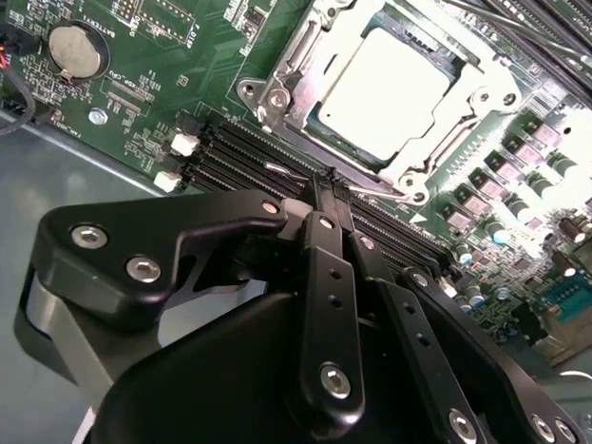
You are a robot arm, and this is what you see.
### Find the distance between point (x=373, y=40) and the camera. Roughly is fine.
14 cm.

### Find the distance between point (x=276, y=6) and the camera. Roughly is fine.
14 cm.

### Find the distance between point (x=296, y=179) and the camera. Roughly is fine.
18 cm.

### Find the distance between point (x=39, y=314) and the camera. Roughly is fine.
7 cm.

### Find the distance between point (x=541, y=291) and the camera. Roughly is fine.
21 cm.

